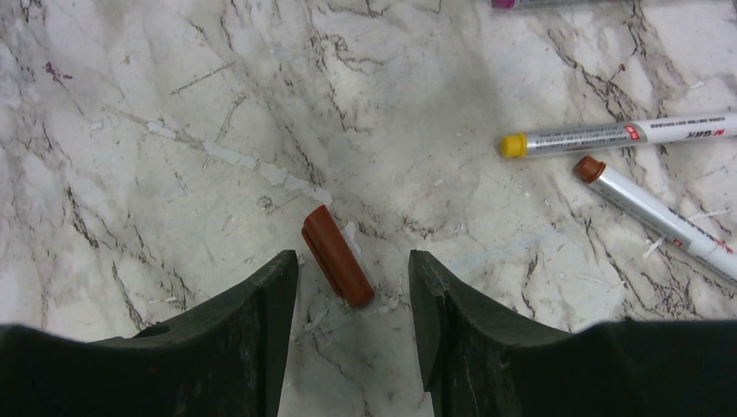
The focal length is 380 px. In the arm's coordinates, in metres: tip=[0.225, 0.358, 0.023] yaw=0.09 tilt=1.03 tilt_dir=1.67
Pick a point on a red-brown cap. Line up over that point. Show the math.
Red-brown cap: at (321, 234)
Where the gripper would land: (354, 257)
Error right in the image ~ -0.013 m
Error up in the image ~ 0.009 m
Image right, in the arm's axes = (cos(yaw), sin(yaw)) = (cos(0.09), sin(0.09)) = (0.996, 0.090)
Image up, in the arm's axes = (-sin(yaw), cos(yaw)) = (-0.090, 0.996)
Move = error right * image right + error up * image up = -0.013 * (0.996, 0.090) + 0.009 * (-0.090, 0.996) = (-0.014, 0.008) m
Goal = tip + move = (0.225, 0.358) + (-0.014, 0.008) = (0.211, 0.366) m
Distance to move = sqrt((-0.014)**2 + 0.008**2) = 0.016 m
Lined up to begin with (within 0.02 m)? 0.016 < 0.02, so yes
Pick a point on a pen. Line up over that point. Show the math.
Pen: at (605, 180)
Where the gripper would land: (354, 257)
Error right in the image ~ 0.102 m
Error up in the image ~ 0.030 m
Image right, in the arm's axes = (cos(yaw), sin(yaw)) = (cos(0.09), sin(0.09)) = (0.996, 0.090)
Image up, in the arm's axes = (-sin(yaw), cos(yaw)) = (-0.090, 0.996)
Move = error right * image right + error up * image up = 0.102 * (0.996, 0.090) + 0.030 * (-0.090, 0.996) = (0.099, 0.039) m
Goal = tip + move = (0.225, 0.358) + (0.099, 0.039) = (0.324, 0.397) m
Distance to move = sqrt(0.099**2 + 0.039**2) = 0.106 m
Lined up to begin with (within 0.02 m)? 0.106 >= 0.02, so no
